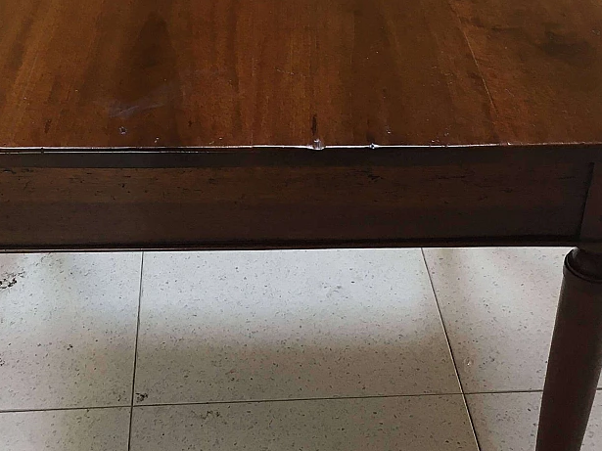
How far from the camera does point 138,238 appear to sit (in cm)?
106

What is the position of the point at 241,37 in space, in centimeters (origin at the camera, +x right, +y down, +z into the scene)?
(-7, -21, 116)

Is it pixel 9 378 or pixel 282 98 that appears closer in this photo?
pixel 282 98

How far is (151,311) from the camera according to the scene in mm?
1768

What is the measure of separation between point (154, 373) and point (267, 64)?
2.28 ft

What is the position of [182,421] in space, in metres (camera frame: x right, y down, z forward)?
(-0.18, 0.29, 1.56)

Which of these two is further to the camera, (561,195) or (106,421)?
(106,421)

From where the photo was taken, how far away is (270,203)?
1.04m

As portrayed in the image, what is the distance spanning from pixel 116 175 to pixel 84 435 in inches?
25.5

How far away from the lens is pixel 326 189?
1.03m

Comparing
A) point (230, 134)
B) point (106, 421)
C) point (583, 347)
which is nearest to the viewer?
point (230, 134)

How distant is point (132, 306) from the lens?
1777mm

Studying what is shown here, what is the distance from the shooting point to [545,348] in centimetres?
171

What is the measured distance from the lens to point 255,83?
1071 millimetres

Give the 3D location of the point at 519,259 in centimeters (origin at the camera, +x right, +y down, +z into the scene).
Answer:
(39, 6, 190)

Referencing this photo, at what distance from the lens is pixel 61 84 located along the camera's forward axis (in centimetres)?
106

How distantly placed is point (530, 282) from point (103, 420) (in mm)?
771

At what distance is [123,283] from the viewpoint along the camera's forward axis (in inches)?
72.1

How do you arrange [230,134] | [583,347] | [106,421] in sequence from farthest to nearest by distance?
[106,421]
[583,347]
[230,134]

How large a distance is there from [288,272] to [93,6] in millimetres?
762

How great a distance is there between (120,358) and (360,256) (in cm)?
48

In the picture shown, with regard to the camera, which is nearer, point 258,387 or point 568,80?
point 568,80

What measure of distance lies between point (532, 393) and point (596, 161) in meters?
0.70
